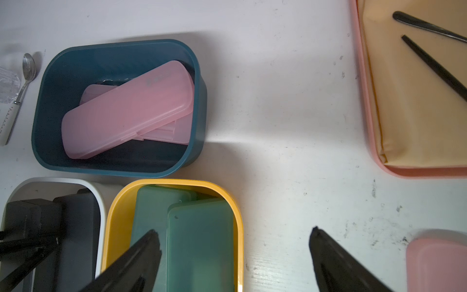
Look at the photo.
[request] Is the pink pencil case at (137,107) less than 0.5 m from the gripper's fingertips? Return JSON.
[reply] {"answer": true}
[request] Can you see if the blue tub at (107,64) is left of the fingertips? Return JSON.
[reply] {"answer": true}
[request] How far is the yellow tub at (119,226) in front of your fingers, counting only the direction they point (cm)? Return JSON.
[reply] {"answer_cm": 7.3}
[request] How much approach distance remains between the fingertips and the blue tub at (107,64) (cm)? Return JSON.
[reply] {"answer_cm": 23.4}
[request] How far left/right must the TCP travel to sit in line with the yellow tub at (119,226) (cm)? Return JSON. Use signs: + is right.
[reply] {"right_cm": -14.2}
